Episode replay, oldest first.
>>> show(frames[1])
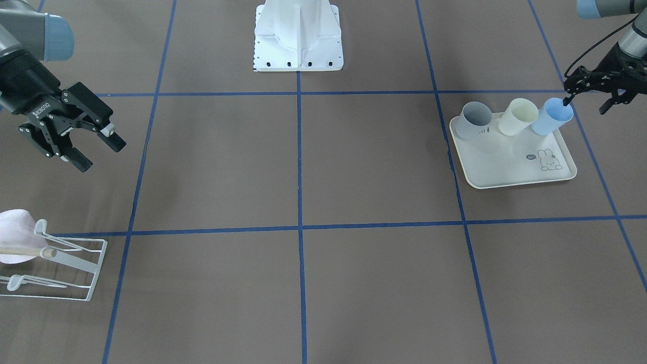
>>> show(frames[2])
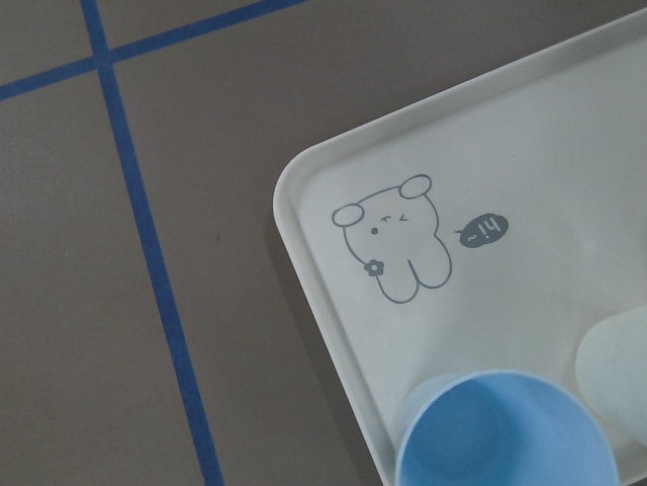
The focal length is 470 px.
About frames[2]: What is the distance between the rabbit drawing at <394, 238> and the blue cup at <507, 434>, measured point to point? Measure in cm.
11.5 centimeters

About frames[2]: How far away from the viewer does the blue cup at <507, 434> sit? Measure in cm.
23.5 centimeters

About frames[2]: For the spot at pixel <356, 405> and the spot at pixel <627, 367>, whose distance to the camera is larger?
the spot at pixel <356, 405>

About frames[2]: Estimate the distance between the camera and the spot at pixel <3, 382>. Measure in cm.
25.8 centimeters

